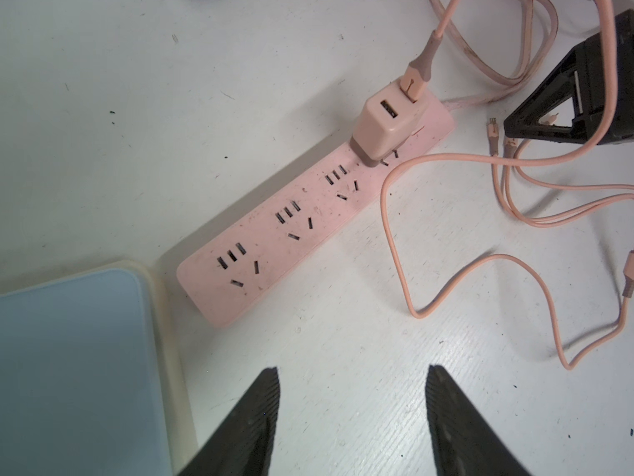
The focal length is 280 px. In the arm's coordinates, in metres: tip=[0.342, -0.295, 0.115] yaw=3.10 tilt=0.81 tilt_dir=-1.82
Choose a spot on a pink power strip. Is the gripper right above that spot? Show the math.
Pink power strip: at (306, 217)
Spot straight below the gripper: (324, 351)
Offset right in the image ≈ -0.016 m
Offset up in the image ≈ 0.079 m
Image right, in the arm's axes = (cos(yaw), sin(yaw)) = (cos(3.10), sin(3.10)) = (-0.999, 0.042)
Image up, in the arm's axes = (-sin(yaw), cos(yaw)) = (-0.042, -0.999)
Move = offset right × image right + offset up × image up = -0.016 × (-0.999, 0.042) + 0.079 × (-0.042, -0.999) = (0.013, -0.080) m
Goal = tip + move = (0.342, -0.295) + (0.013, -0.080) = (0.355, -0.375) m
Distance to move = √(0.013² + (-0.080)²) = 0.081 m
Lined up (within 0.02 m)? 0.081 ≥ 0.02, so no
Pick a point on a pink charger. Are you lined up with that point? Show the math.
Pink charger: at (387, 127)
Spot straight below the gripper: (324, 351)
Offset right in the image ≈ 0.026 m
Offset up in the image ≈ 0.119 m
Image right, in the arm's axes = (cos(yaw), sin(yaw)) = (cos(3.10), sin(3.10)) = (-0.999, 0.042)
Image up, in the arm's axes = (-sin(yaw), cos(yaw)) = (-0.042, -0.999)
Move = offset right × image right + offset up × image up = 0.026 × (-0.999, 0.042) + 0.119 × (-0.042, -0.999) = (-0.031, -0.118) m
Goal = tip + move = (0.342, -0.295) + (-0.031, -0.118) = (0.311, -0.413) m
Distance to move = √((-0.031)² + (-0.118)²) = 0.122 m
Lined up (within 0.02 m)? 0.122 ≥ 0.02, so no
